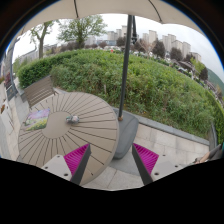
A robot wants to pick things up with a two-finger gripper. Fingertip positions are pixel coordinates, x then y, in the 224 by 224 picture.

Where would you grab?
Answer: [[71, 124], [74, 115]]

